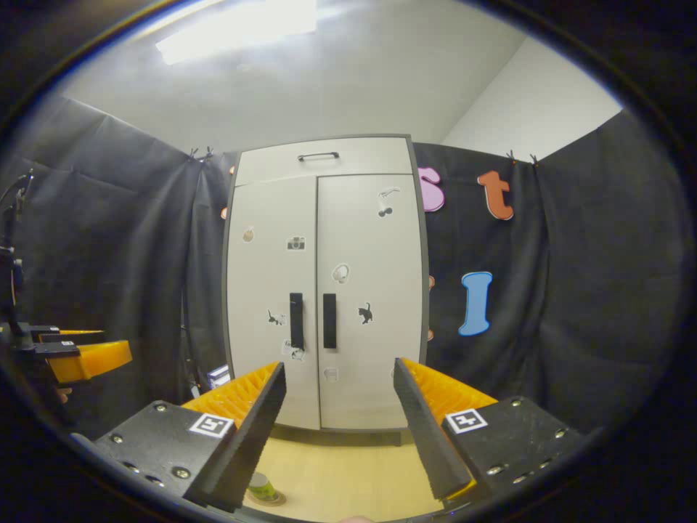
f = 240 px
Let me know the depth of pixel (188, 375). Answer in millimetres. 765mm
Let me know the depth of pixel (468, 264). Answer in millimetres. 910mm
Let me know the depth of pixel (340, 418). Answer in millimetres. 491mm
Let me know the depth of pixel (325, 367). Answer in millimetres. 514mm
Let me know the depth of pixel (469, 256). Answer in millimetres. 912mm
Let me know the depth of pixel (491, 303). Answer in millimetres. 901mm
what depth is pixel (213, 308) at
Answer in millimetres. 849mm
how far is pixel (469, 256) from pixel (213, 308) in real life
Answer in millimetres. 1126mm
